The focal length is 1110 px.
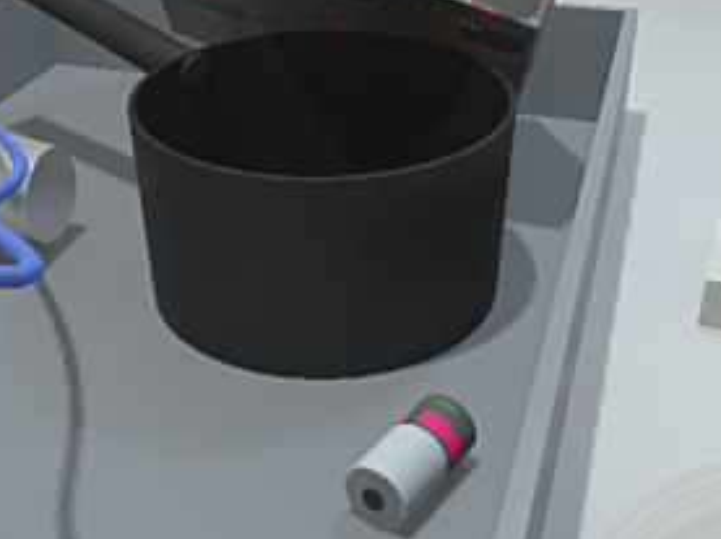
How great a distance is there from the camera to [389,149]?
1.913ft

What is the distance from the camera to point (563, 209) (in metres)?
0.597

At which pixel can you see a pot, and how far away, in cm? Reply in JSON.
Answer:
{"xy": [303, 240], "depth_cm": 43.0}

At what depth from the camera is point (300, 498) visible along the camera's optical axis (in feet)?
1.333

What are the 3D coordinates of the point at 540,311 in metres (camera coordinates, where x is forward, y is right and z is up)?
(0.512, 0.082, -0.019)

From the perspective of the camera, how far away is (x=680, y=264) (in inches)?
21.81

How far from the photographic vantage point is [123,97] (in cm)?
72.9

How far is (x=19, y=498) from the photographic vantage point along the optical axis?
406 millimetres

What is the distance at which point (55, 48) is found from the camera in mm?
775

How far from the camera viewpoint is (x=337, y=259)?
1.428 ft
